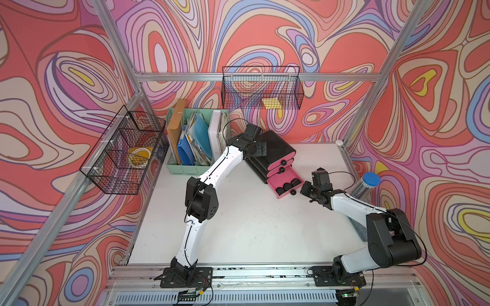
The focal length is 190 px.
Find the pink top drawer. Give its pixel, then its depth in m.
(283, 162), 0.929 m
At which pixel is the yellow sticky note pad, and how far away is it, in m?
(272, 103), 0.930 m
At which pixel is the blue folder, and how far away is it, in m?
(186, 154), 0.949 m
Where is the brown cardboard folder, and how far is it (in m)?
(174, 131), 0.823 m
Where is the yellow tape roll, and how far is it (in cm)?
(138, 157), 71.1 cm
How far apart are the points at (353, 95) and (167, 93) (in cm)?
98.9
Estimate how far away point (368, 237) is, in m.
0.486
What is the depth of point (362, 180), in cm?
83.2
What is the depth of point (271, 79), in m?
0.901
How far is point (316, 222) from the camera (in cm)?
90.2
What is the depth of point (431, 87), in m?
0.667
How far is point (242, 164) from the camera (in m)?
1.115
